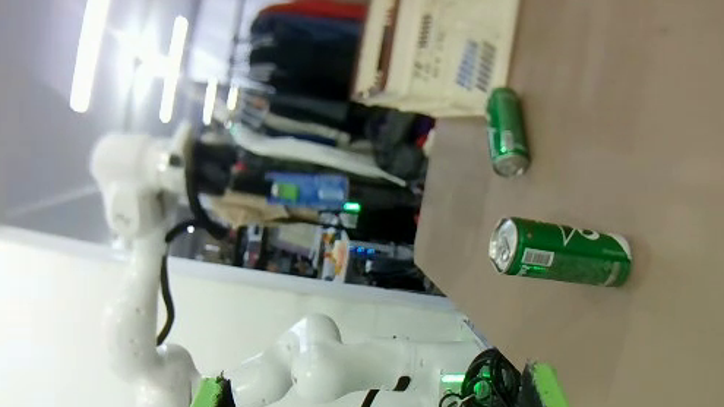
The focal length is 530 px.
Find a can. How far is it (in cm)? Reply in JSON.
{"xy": [525, 248], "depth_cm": 43.1}
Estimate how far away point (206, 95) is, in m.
3.73
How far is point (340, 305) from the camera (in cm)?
187.4
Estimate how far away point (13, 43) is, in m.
2.14
